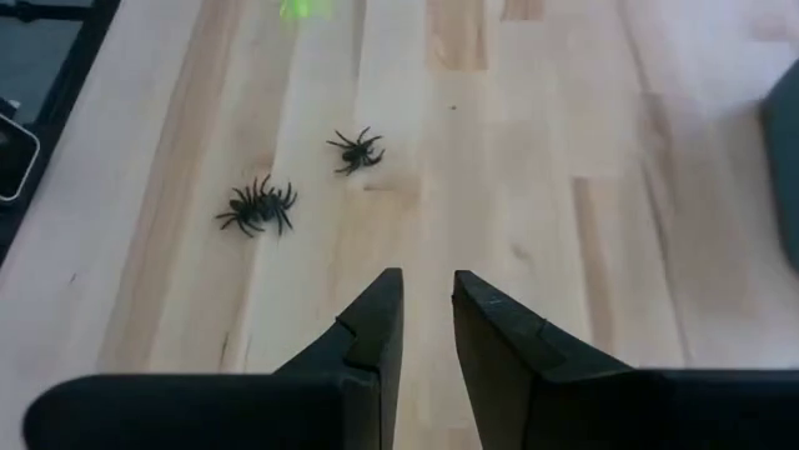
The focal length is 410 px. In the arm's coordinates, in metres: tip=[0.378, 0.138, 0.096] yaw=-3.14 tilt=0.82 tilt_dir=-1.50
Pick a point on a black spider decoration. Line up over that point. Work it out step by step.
Black spider decoration: at (358, 149)
Spot straight below the gripper: (433, 353)
Gap right in the image: about -0.042 m
Gap up in the image: about 0.118 m
Image right, in the arm's axes = (cos(yaw), sin(yaw)) = (cos(-3.14), sin(-3.14)) = (-1.000, -0.002)
Image up, in the arm's axes = (-sin(yaw), cos(yaw)) = (0.002, -1.000)
Move = gap right * image right + gap up * image up = -0.042 * (-1.000, -0.002) + 0.118 * (0.002, -1.000) = (0.042, -0.118) m
Goal = tip + move = (0.378, 0.138) + (0.042, -0.118) = (0.420, 0.020) m
Distance to move = sqrt(0.042^2 + (-0.118)^2) = 0.125 m
Lined up before moving (within 0.02 m)? 0.125 >= 0.02, so no
